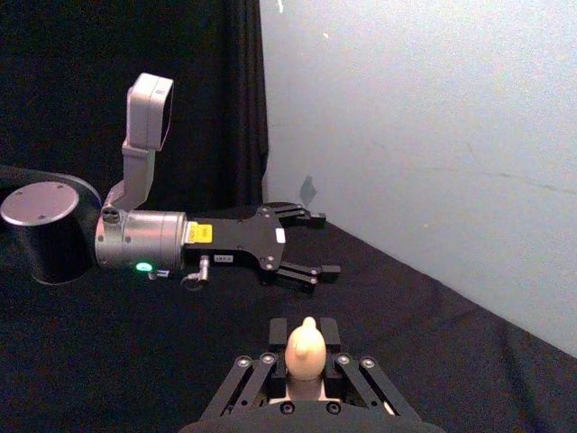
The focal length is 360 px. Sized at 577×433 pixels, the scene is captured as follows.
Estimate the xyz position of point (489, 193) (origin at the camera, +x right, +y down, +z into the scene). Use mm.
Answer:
(261, -30, 453)

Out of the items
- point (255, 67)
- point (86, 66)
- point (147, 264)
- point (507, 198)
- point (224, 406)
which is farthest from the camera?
point (255, 67)

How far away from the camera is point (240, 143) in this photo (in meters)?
0.946

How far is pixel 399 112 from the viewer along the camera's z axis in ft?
1.836

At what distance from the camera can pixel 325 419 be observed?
93mm

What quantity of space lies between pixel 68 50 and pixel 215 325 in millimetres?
683

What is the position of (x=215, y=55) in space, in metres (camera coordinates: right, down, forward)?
(-0.179, -0.405, 0.888)

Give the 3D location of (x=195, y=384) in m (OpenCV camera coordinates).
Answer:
(-0.092, 0.170, 0.357)

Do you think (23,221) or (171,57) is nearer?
(23,221)

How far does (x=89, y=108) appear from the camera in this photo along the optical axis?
0.793 metres

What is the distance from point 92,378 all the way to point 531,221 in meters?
0.514

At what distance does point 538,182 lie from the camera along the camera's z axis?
40.1 centimetres

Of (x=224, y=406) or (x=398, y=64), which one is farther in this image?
(x=398, y=64)

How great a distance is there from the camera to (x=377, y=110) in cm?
60.0

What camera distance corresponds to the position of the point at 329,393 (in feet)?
0.441

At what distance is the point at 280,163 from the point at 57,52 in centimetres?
54.5

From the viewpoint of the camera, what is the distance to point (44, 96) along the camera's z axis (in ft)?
2.460

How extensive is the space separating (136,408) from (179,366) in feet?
0.195

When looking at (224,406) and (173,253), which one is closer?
(224,406)

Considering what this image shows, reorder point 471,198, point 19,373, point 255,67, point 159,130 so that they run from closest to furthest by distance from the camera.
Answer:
point 159,130
point 19,373
point 471,198
point 255,67

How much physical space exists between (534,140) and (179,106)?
2.473 ft

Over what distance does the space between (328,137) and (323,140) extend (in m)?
0.019

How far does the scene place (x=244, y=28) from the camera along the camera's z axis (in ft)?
2.863
